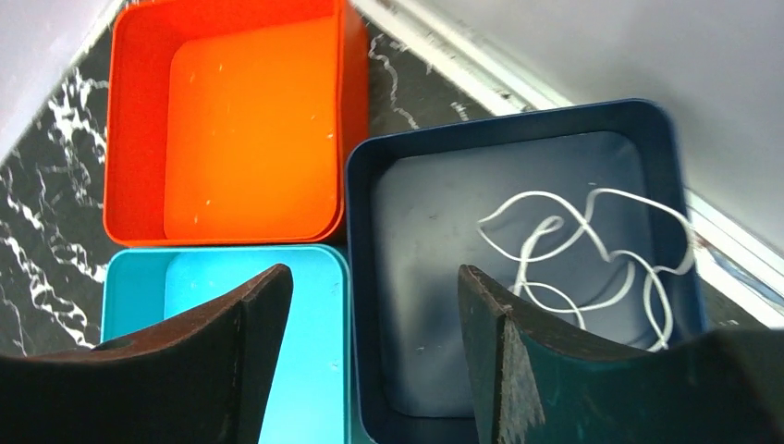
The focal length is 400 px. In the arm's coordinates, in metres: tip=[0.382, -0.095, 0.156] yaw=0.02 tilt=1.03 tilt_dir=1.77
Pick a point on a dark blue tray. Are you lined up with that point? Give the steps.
Dark blue tray: at (431, 178)
Spot straight below the gripper: (433, 275)
Gap right in the picture ~ 0.000 m
Gap up in the picture ~ 0.070 m
Picture right, in the arm's axes = (cos(yaw), sin(yaw)) = (cos(0.02), sin(0.02)) = (1.000, 0.020)
Picture up, in the arm's axes = (-sin(yaw), cos(yaw)) = (-0.020, 1.000)
Move = gap right * picture right + gap up * picture up = 0.000 * (1.000, 0.020) + 0.070 * (-0.020, 1.000) = (-0.001, 0.070) m
Goal = tip + move = (0.382, -0.095) + (-0.001, 0.070) = (0.381, -0.025) m
Length of the move = sqrt((-0.001)**2 + 0.070**2) = 0.070 m
Lined up (within 0.02 m)? 0.070 >= 0.02, so no
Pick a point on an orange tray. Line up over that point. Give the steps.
Orange tray: at (238, 78)
Spot straight below the gripper: (433, 275)
Gap right in the picture ~ -0.162 m
Gap up in the picture ~ 0.166 m
Picture right, in the arm's axes = (cos(yaw), sin(yaw)) = (cos(0.02), sin(0.02)) = (1.000, 0.020)
Picture up, in the arm's axes = (-sin(yaw), cos(yaw)) = (-0.020, 1.000)
Move = gap right * picture right + gap up * picture up = -0.162 * (1.000, 0.020) + 0.166 * (-0.020, 1.000) = (-0.165, 0.163) m
Goal = tip + move = (0.382, -0.095) + (-0.165, 0.163) = (0.217, 0.068) m
Length of the move = sqrt((-0.165)**2 + 0.163**2) = 0.232 m
Lined up before the move (within 0.02 m)? 0.232 >= 0.02, so no
